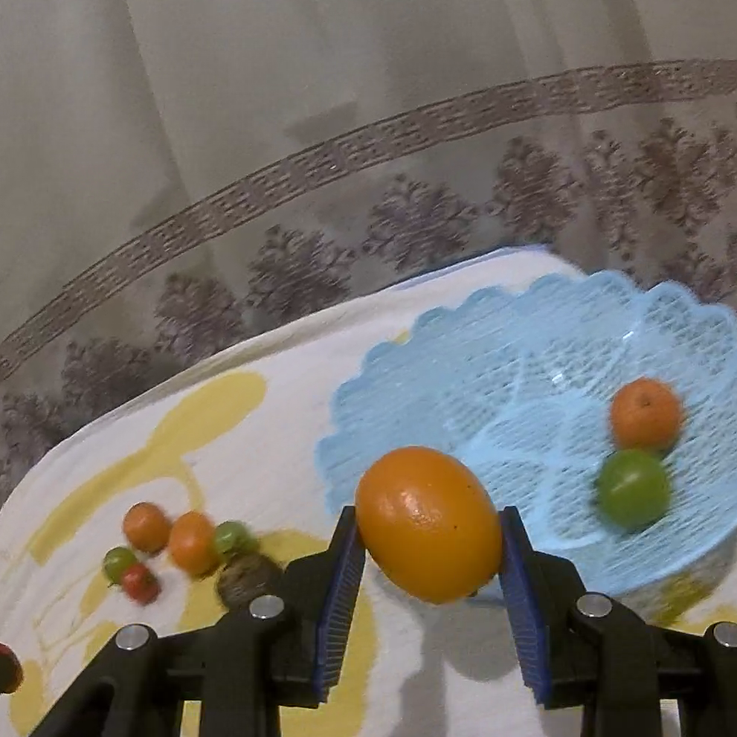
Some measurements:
To pan the camera from the oval orange fruit at pixel (x=429, y=523) toward the green fruit at pixel (x=632, y=488), which way should it not turn, right or left? left
Of the statements the green fruit at pixel (x=632, y=488) is nearer or the oval orange fruit at pixel (x=429, y=523) is nearer, regarding closeness to the lens, which one holds? the oval orange fruit is nearer
If the image were spun a whole turn in its own plane, would the oval orange fruit at pixel (x=429, y=523) lie to the right or left of the green fruit at pixel (x=632, y=488)? left
